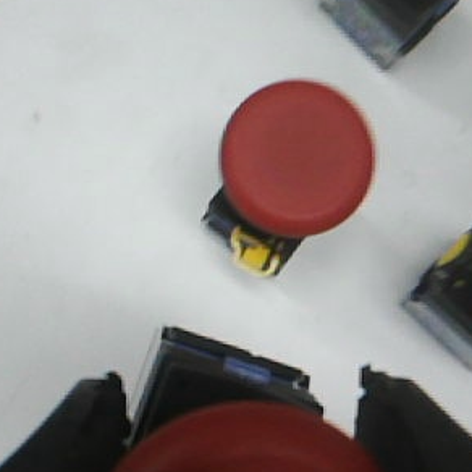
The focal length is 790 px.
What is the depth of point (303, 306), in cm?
26.1
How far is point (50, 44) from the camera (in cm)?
26.6
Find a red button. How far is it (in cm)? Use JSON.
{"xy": [295, 141], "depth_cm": 19.0}
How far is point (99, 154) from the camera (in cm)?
26.3
